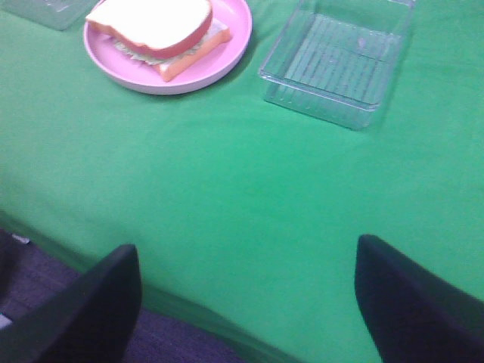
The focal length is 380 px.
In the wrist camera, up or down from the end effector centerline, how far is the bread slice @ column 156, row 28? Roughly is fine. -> Up 67mm
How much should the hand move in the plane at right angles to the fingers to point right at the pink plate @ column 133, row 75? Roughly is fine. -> Left 121mm; up 14mm
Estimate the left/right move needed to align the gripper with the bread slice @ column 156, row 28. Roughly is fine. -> Left 89mm
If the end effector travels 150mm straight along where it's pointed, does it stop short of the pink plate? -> Yes
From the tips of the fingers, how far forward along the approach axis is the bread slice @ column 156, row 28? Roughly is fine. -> 359mm
